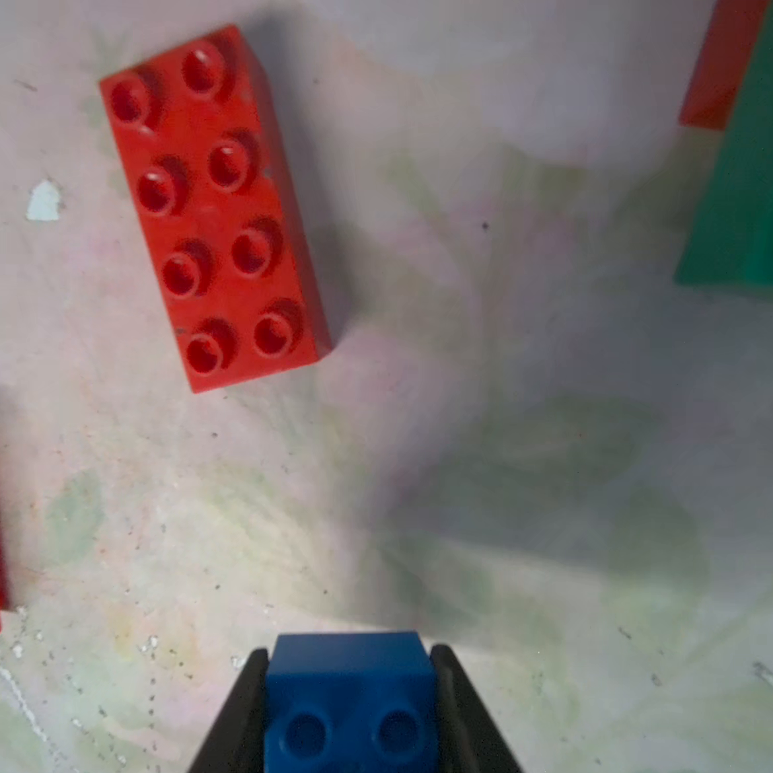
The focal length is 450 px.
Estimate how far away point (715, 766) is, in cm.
12.8
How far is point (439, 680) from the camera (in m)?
0.08
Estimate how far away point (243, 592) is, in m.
0.14
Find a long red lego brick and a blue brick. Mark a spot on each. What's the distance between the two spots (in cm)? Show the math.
Long red lego brick: at (190, 103), depth: about 9.3 cm
Blue brick: at (349, 736), depth: about 7.7 cm
Gap across the image: about 11.7 cm
Depth gap = 9.3 - 7.7 = 1.6 cm
Distance = sqrt(gap across the image^2 + depth gap^2) = sqrt(11.7^2 + 1.6^2) = 11.8 cm
